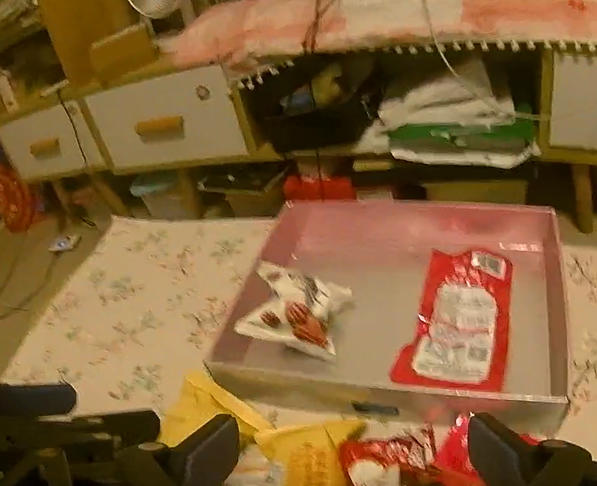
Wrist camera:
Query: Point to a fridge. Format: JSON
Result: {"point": null}
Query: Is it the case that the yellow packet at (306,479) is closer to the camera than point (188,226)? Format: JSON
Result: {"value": true}
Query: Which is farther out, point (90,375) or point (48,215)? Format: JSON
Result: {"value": "point (48,215)"}
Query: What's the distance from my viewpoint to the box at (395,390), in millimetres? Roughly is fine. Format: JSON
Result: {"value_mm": 276}
